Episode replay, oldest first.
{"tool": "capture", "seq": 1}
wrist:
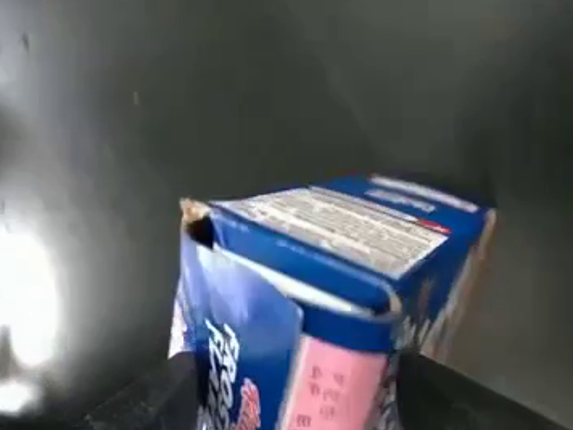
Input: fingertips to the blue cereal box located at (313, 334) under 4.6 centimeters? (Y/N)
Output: Y
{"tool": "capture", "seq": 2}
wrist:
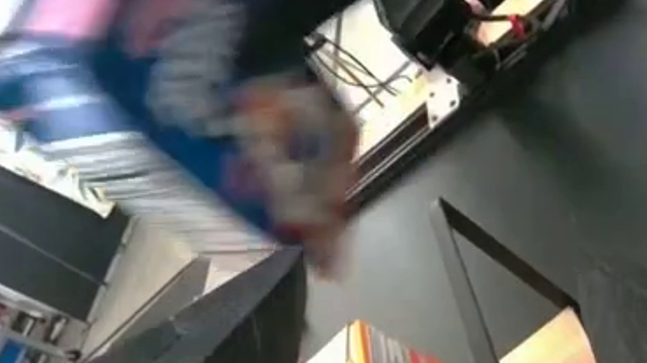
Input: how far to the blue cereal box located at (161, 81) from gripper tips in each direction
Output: Left: 7.3 centimeters; up: 2.6 centimeters; forward: 5.6 centimeters
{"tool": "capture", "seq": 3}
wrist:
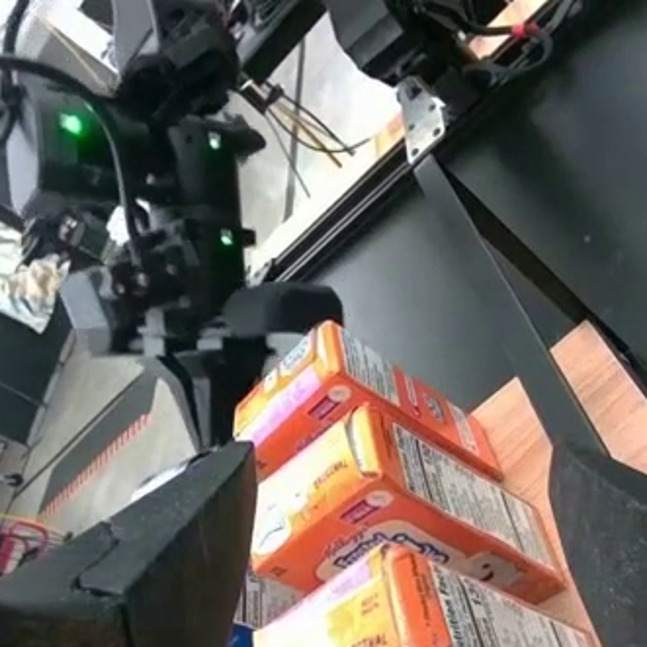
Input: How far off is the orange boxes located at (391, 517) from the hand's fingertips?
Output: Approx. 13.3 centimeters
